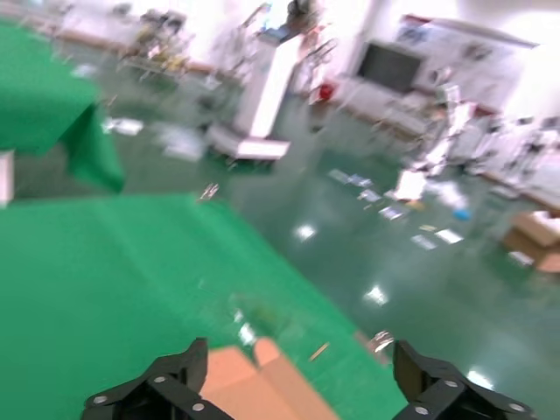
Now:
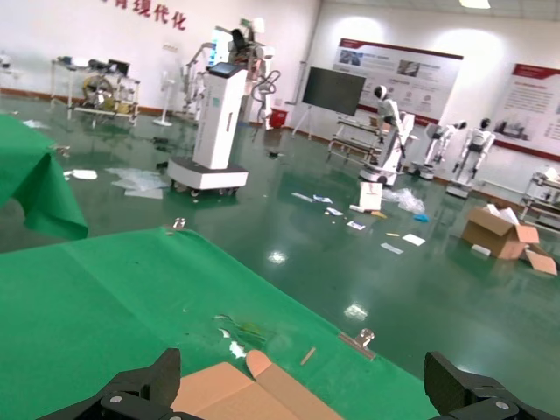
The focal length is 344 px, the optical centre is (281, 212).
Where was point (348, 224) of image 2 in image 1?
[382, 211]
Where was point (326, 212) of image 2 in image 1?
[360, 196]
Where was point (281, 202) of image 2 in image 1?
[317, 179]
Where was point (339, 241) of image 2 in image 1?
[369, 226]
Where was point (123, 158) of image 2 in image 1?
[168, 114]
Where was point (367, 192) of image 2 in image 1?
[408, 181]
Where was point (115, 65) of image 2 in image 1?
[173, 16]
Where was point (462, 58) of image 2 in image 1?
[538, 46]
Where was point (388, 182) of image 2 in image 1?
[432, 172]
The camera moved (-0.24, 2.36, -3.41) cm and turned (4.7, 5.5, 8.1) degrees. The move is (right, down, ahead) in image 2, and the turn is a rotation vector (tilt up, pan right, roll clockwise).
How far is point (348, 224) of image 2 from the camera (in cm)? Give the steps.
Same point in image 1: (382, 211)
Lens distortion: small
With the camera's turn undone = (382, 211) rotated by (-4.7, -5.5, -8.1) degrees = (348, 227)
Parallax in y = 227 − 224 = 3 px, too small to triangulate
Depth ≈ 343.1 cm
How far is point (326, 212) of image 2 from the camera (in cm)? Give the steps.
Same point in image 1: (360, 196)
Lens distortion: small
With the camera's turn undone = (360, 196) rotated by (-4.7, -5.5, -8.1) degrees = (325, 216)
Parallax in y = 216 − 212 = 4 px, too small to triangulate
Depth ≈ 362.9 cm
